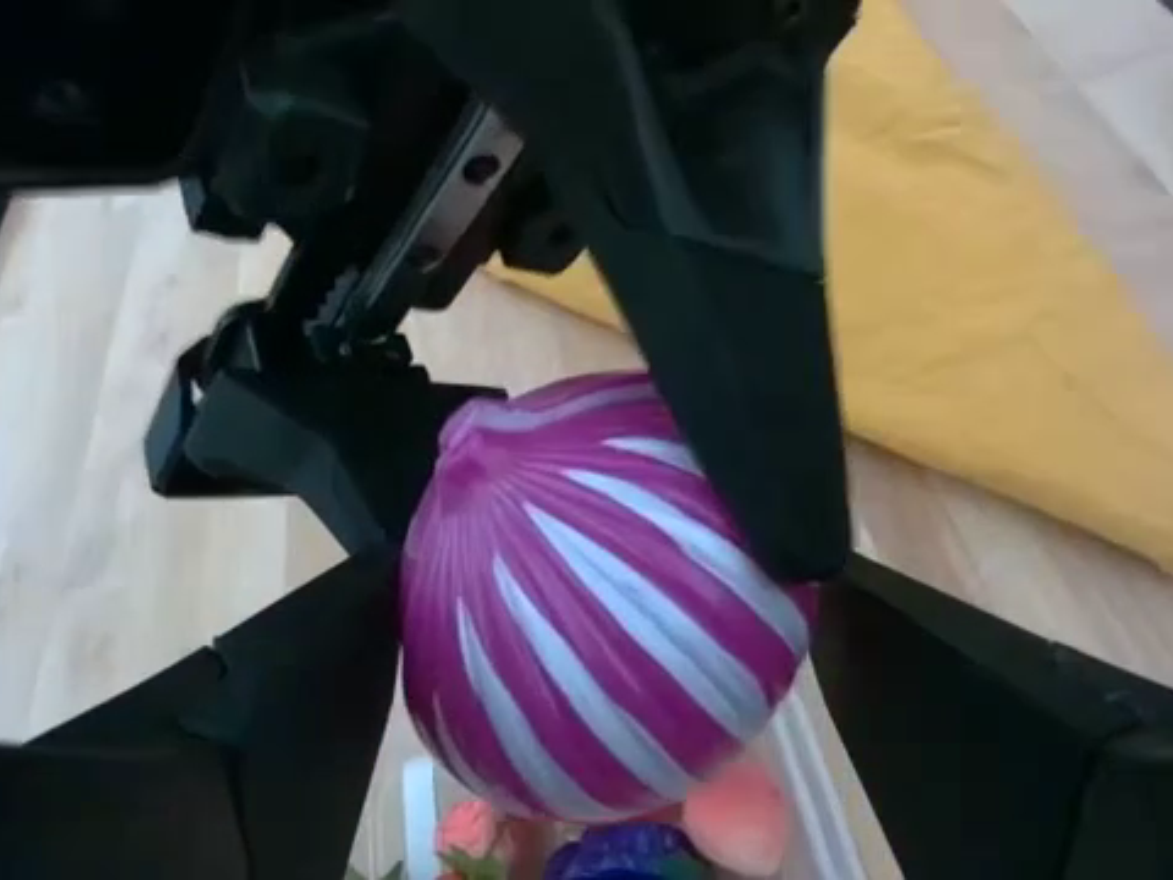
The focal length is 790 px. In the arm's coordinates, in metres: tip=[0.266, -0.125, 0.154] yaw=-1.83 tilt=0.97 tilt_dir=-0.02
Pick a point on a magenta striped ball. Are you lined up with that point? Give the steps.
Magenta striped ball: pixel (609, 636)
Where the gripper would land if it went straight down: (739, 772)
Error right in the image ~ 0.007 m, ignoring height (the point only appears left of the landing spot because of the viewpoint)
Error up in the image ~ -0.018 m, ignoring height (the point only appears above the landing spot because of the viewpoint)
Image right, in the arm's axes = (cos(yaw), sin(yaw)) = (cos(-1.83), sin(-1.83)) = (-0.256, -0.967)
Image up, in the arm's axes = (-sin(yaw), cos(yaw)) = (0.967, -0.256)
Move = error right * image right + error up * image up = 0.007 * (-0.256, -0.967) + (-0.018) * (0.967, -0.256) = (-0.019, -0.002) m
New position = tip + move = (0.266, -0.125) + (-0.019, -0.002) = (0.247, -0.127) m
Distance to move = sqrt((-0.019)**2 + (-0.002)**2) = 0.019 m
Lined up (within 0.02 m)? 0.019 < 0.02, so yes
